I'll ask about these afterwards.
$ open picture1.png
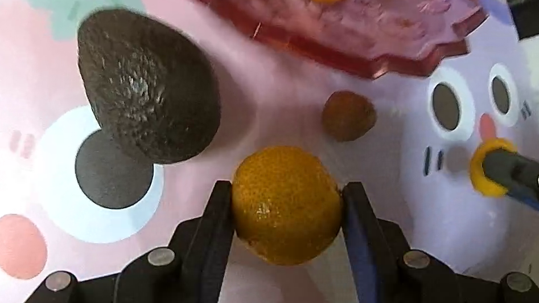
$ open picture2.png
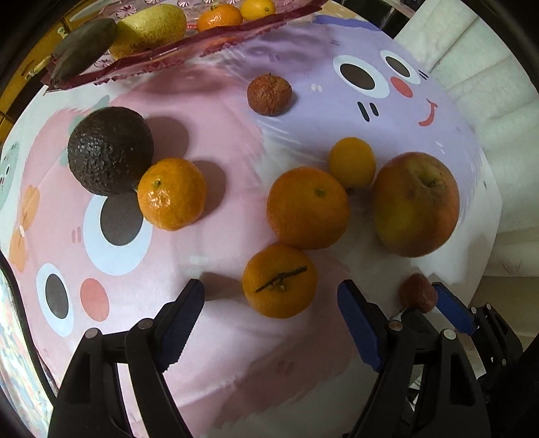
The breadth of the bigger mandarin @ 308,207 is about four centimetres.
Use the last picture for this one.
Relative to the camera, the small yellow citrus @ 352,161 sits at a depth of eleven centimetres.
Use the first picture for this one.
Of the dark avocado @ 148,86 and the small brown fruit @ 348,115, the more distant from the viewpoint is the small brown fruit.
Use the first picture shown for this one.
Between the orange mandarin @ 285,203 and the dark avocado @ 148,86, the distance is seven centimetres.
